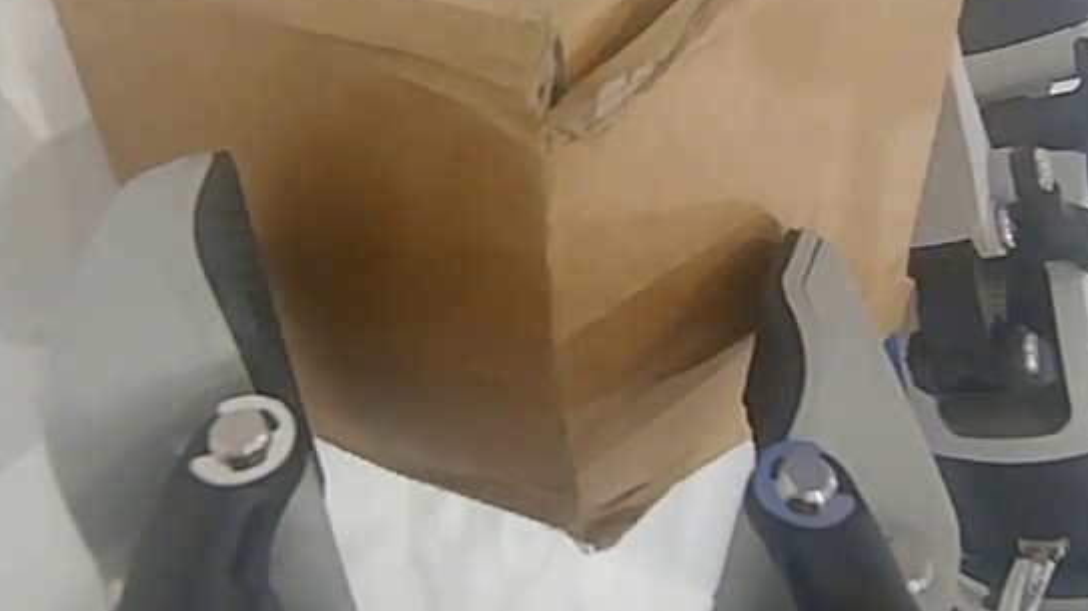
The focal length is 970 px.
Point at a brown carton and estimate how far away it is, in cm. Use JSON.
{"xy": [531, 79], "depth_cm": 9.2}
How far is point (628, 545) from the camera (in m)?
0.425
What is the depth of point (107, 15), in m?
0.120
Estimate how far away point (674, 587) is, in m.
0.514
